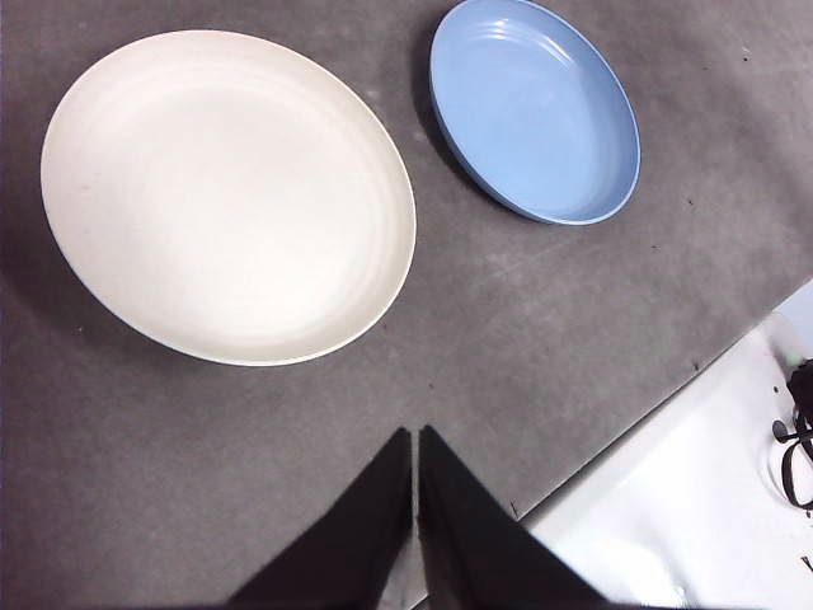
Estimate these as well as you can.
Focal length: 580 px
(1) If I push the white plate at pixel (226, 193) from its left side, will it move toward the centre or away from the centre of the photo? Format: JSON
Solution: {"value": "toward the centre"}
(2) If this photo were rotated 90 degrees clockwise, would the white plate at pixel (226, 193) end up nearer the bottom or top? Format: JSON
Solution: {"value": "top"}
